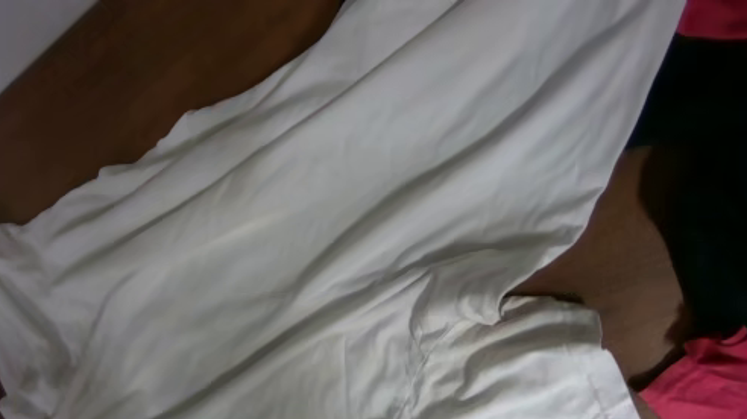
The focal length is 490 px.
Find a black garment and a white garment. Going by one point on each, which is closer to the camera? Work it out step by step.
Black garment: at (741, 111), depth ≈ 29.0 cm
White garment: at (245, 296), depth ≈ 41.6 cm
Depths: 29.0 < 41.6
Closer to the camera: black garment
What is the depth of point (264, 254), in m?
0.401
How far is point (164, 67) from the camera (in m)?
0.410
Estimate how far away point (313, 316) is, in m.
0.406
